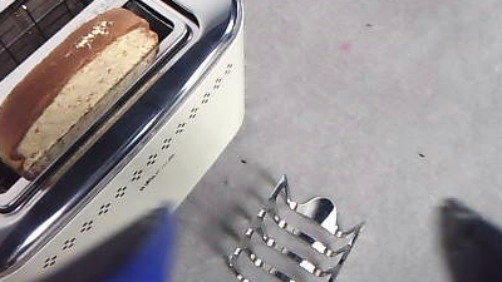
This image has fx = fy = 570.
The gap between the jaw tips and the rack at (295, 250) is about 0.367 metres.
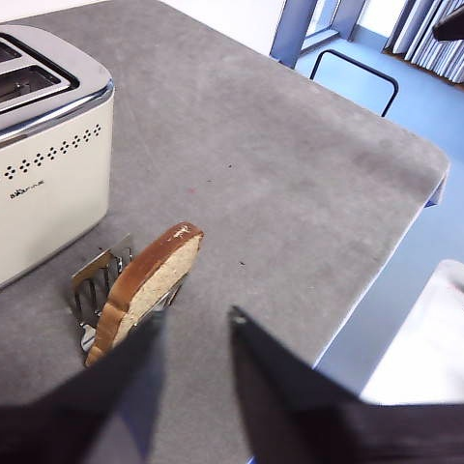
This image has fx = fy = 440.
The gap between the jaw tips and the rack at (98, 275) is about 0.350 metres.
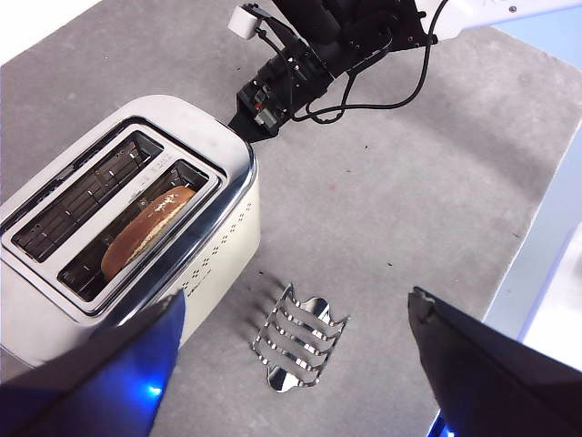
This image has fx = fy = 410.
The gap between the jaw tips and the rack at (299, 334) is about 0.370 metres.
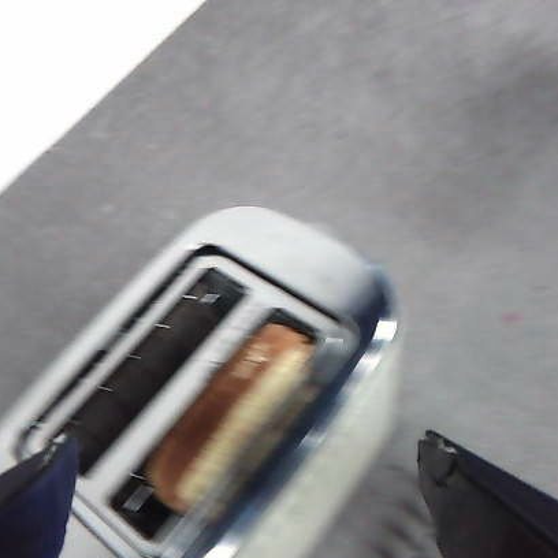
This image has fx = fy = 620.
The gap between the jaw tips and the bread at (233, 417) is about 0.152 metres.
